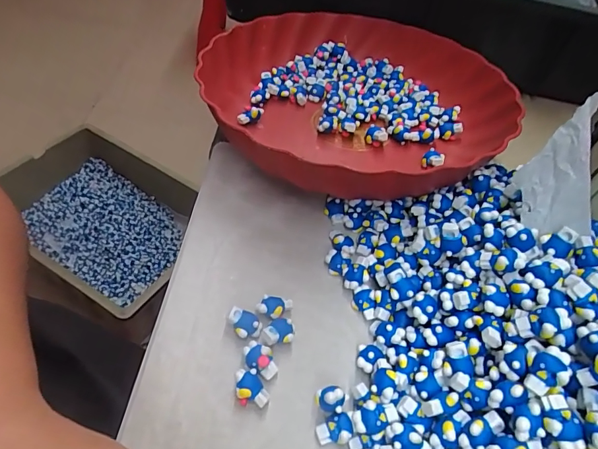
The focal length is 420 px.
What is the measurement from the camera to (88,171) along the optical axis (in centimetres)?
119.4

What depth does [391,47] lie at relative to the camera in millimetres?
395

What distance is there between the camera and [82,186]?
1.164 meters

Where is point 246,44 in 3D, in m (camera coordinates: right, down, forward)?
(-0.049, -0.169, 0.391)

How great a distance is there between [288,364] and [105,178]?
1.114m

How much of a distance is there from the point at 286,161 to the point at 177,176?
893mm

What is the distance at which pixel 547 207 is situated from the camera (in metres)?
0.235

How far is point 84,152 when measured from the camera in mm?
1164

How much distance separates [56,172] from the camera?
1.181 meters

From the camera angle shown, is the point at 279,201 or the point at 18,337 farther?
the point at 279,201

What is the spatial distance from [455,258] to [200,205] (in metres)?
0.176

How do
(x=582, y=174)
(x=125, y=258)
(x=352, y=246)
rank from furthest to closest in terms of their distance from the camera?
(x=125, y=258)
(x=352, y=246)
(x=582, y=174)

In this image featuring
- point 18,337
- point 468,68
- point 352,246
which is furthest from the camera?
point 468,68

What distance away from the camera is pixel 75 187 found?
115.8 centimetres

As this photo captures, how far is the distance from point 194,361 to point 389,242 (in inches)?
5.60

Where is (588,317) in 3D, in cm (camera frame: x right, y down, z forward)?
(13.4, 4.3, 19.2)

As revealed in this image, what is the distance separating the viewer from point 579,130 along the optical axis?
220 mm

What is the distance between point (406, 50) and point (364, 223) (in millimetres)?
195

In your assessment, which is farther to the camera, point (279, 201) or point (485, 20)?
point (485, 20)

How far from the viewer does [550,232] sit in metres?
0.235

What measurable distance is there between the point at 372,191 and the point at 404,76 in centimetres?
18.7

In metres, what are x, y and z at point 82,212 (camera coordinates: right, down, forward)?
(-0.577, -0.031, 1.106)
